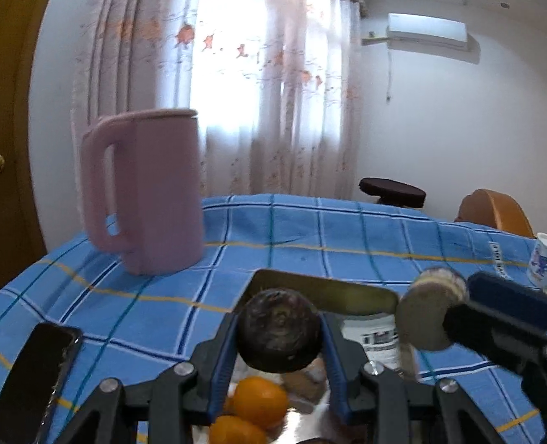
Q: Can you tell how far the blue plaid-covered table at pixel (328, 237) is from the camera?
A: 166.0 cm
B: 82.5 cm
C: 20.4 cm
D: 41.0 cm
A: D: 41.0 cm
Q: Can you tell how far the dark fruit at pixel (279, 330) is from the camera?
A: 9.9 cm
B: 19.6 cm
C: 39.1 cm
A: A: 9.9 cm
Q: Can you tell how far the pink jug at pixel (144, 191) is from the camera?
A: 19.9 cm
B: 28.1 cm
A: B: 28.1 cm
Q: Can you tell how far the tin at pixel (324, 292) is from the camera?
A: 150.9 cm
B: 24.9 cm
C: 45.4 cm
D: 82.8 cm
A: B: 24.9 cm
